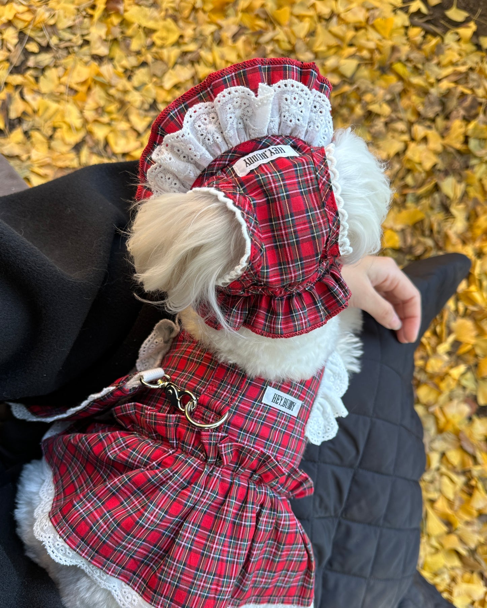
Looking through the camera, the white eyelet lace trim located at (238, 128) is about 0.332 m away.
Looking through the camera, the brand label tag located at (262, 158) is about 0.320 m away.
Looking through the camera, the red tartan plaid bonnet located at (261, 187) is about 0.315 m away.
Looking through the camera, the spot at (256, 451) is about 0.398 m away.
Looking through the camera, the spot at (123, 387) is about 0.410 m away.
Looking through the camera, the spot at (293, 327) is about 0.346 m away.
